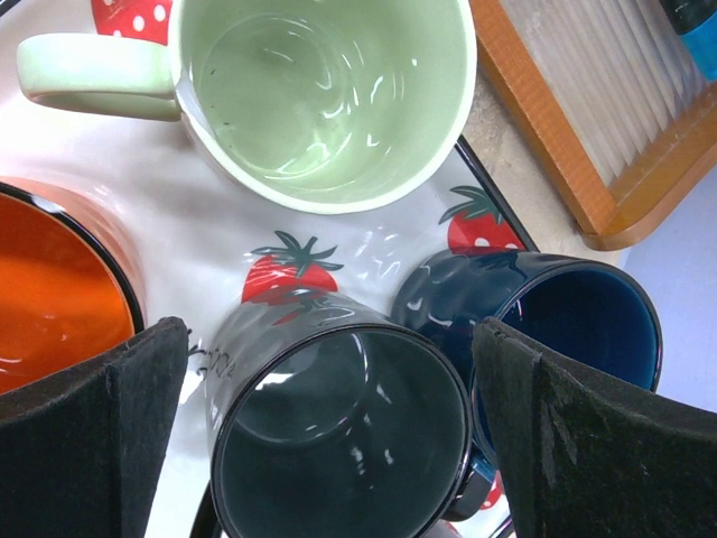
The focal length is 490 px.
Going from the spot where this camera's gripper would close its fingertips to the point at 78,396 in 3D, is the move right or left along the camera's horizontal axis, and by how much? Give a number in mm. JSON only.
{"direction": "left", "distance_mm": 42}

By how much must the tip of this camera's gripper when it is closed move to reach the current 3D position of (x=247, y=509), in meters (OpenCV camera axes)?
(-0.029, 0.065, 0.014)

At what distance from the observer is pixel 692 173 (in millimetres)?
260

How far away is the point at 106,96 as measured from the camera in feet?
0.429

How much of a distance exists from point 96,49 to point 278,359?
0.317ft

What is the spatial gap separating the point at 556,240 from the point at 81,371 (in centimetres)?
25.3

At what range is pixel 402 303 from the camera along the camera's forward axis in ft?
0.786

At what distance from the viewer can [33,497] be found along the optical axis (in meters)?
0.071

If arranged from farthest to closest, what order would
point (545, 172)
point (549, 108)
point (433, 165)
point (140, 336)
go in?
point (545, 172), point (549, 108), point (433, 165), point (140, 336)

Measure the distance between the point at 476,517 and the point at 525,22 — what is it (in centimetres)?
27.7

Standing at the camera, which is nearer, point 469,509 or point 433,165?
point 433,165

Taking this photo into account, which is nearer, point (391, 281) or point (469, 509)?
point (469, 509)

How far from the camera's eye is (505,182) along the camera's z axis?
10.45 inches

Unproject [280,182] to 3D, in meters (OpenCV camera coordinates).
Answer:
(-0.035, -0.038, 0.214)

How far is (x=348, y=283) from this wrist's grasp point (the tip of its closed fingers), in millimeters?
92

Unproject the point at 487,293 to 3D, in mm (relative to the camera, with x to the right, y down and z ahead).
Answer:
(48, 9, 184)

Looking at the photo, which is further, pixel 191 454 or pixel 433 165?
pixel 191 454

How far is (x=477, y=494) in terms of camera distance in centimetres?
18.9

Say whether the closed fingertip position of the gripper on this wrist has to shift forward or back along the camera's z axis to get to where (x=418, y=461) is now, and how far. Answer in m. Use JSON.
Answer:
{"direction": "forward", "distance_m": 0.040}

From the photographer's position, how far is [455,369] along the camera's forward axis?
0.163m

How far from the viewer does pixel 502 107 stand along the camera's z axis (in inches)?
10.13

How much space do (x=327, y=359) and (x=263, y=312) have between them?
0.054 m

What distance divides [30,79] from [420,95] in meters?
0.116

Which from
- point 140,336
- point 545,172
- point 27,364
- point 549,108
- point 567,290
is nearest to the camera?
point 140,336

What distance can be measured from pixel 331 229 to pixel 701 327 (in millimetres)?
235

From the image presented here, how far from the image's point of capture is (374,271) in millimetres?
244

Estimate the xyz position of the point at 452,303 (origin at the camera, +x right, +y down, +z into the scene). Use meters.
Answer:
(0.038, 0.014, 0.200)
